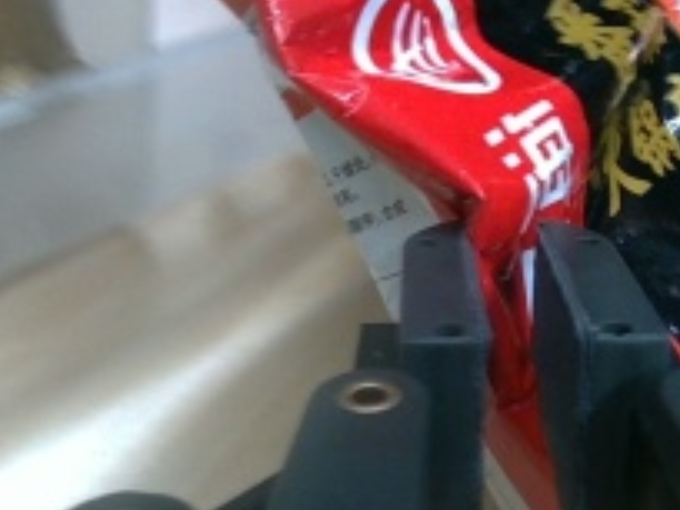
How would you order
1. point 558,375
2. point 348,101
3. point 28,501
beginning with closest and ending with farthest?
point 558,375 < point 348,101 < point 28,501

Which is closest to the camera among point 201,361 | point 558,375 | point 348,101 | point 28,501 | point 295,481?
point 295,481

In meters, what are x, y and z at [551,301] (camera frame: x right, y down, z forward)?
(0.028, 0.006, 0.091)

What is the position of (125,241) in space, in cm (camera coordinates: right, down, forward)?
(-4.9, -0.3, 17.9)

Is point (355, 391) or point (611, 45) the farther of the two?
point (611, 45)

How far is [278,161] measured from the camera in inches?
8.11

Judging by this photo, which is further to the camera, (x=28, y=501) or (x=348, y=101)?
(x=28, y=501)

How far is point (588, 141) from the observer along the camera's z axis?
0.136 m

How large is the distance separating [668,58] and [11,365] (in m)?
0.147

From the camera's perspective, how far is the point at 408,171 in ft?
0.362

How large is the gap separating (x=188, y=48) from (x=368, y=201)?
4.6cm

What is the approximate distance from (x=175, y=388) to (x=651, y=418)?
110mm

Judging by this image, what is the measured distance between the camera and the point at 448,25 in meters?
0.124

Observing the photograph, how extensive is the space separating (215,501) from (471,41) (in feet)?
0.323

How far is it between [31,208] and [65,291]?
0.026 m

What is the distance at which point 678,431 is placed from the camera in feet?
0.209

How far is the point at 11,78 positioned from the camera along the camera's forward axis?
0.130 m

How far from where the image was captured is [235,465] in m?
0.149

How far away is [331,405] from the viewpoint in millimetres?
72

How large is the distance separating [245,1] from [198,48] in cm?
2.8

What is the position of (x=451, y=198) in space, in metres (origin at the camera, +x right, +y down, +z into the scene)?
(0.017, -0.009, 0.110)

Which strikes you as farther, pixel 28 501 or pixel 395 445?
pixel 28 501

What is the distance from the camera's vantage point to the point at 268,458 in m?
0.151
